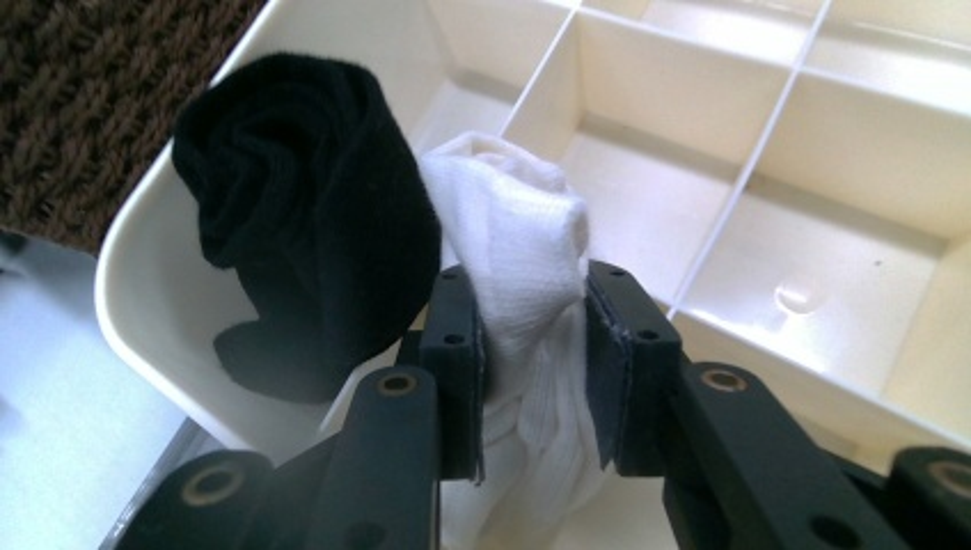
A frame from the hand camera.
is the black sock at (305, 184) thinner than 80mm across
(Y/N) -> Y.
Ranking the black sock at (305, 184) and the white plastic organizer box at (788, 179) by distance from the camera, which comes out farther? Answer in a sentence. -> Of the black sock at (305, 184) and the white plastic organizer box at (788, 179), the one farther from the camera is the white plastic organizer box.
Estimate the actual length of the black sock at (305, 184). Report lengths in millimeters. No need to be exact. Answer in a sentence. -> The span of the black sock at (305, 184) along its longest direction is 78mm.
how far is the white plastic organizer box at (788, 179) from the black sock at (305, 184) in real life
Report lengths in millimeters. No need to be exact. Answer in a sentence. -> The Euclidean distance from the black sock at (305, 184) to the white plastic organizer box at (788, 179) measures 138mm.
